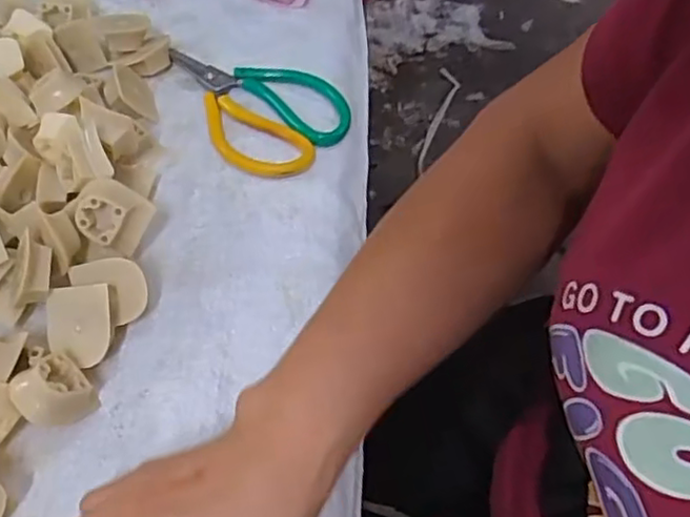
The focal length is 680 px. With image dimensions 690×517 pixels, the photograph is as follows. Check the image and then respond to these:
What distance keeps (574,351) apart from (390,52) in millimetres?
1429

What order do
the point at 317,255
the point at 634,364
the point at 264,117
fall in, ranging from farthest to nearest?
the point at 264,117 → the point at 317,255 → the point at 634,364

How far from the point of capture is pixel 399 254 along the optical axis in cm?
33.4

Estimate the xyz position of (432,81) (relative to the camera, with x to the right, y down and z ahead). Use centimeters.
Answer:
(18.8, -40.5, 162.0)

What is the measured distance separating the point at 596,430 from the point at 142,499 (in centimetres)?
18.0

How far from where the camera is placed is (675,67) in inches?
10.32

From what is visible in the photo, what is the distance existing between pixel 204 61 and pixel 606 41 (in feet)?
1.11

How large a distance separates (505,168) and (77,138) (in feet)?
0.88

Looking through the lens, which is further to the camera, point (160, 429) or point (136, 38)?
point (136, 38)

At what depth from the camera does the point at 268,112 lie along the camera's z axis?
516mm

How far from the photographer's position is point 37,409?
1.141 feet

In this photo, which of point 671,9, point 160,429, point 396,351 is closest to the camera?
point 671,9

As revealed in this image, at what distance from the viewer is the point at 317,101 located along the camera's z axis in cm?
53.2

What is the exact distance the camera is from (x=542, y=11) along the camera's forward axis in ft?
5.61

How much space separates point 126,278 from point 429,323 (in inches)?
7.50

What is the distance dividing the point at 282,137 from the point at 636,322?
323mm

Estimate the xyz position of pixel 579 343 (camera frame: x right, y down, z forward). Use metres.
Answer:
(0.079, 0.030, 0.255)

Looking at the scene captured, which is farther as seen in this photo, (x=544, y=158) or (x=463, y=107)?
(x=463, y=107)

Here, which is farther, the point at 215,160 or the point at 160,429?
the point at 215,160

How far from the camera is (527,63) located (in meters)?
1.62

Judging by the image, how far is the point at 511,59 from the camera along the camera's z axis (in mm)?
1603

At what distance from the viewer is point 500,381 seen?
1.419ft

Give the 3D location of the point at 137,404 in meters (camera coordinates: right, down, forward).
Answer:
(-0.125, 0.087, 0.390)
